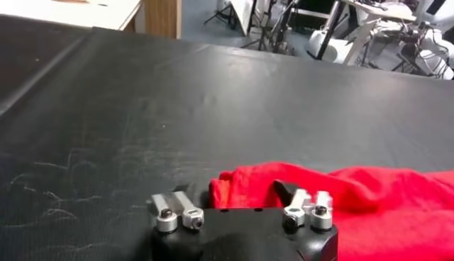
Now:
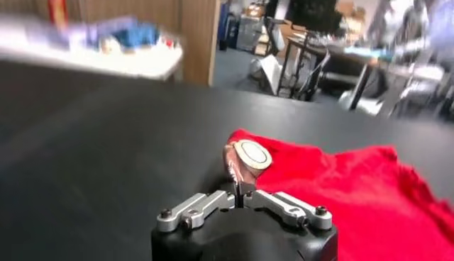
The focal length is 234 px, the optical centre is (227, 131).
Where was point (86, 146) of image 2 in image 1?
[52, 131]
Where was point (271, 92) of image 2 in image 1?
[241, 32]
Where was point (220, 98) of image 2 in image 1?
[195, 55]
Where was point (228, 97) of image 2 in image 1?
[204, 52]
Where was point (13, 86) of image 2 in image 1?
out of view
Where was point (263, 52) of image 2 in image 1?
out of view
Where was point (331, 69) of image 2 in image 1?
[303, 5]
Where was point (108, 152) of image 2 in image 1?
[80, 136]
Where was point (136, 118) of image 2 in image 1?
[104, 88]
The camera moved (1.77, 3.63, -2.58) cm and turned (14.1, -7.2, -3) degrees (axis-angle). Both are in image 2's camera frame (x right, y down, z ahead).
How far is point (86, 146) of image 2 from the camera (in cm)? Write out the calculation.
Same point in image 1: (52, 131)
Lens distortion: small
Corrected for the turn = (52, 131) rotated by (-14.1, 7.2, 3) degrees = (89, 179)
Parallax in y = 179 - 146 = 33 px
Pixels from centre = 179 - 131 = 48 px
Depth = (focal length * move down - pixels from centre * move ahead) / parallax = (234 * 3.63 - 48 * (-2.58)) / 33 = (849.42 - (-123.84)) / 33 = 973.26 / 33 = 29.5 cm
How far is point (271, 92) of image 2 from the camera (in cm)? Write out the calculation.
Same point in image 1: (241, 32)
Lens distortion: small
Corrected for the turn = (241, 32) rotated by (-14.1, 7.2, 3) degrees = (272, 95)
Parallax in y = 95 - 92 = 3 px, too small to triangulate
Depth by eye ≈ 327.2 cm
